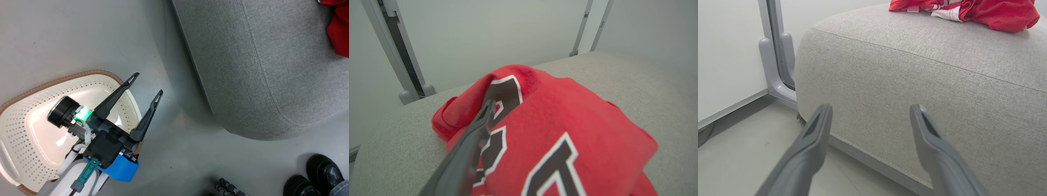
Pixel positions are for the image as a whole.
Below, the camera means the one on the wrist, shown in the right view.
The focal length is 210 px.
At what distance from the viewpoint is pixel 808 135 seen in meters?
0.084

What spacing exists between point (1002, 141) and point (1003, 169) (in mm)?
43

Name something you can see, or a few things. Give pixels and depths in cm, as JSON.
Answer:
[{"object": "seat", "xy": [945, 89], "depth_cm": 28.2}]

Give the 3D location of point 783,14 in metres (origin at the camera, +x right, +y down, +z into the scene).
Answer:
(-0.279, -0.265, 0.641)

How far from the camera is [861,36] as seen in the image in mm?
354

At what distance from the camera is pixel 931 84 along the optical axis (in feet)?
0.953

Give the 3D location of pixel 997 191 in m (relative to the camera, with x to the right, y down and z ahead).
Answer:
(0.183, 0.137, 0.290)

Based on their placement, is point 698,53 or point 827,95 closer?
point 827,95

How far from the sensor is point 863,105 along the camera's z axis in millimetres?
367

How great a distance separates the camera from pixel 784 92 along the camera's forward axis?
67.8 centimetres

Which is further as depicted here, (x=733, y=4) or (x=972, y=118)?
(x=733, y=4)

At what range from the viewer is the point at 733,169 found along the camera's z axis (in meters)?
0.506

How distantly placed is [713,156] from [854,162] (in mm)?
368

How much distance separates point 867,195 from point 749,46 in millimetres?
512

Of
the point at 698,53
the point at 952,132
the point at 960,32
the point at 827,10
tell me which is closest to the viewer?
the point at 952,132

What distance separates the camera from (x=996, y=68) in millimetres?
266

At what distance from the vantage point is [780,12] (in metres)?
0.630

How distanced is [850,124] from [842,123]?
0.024m
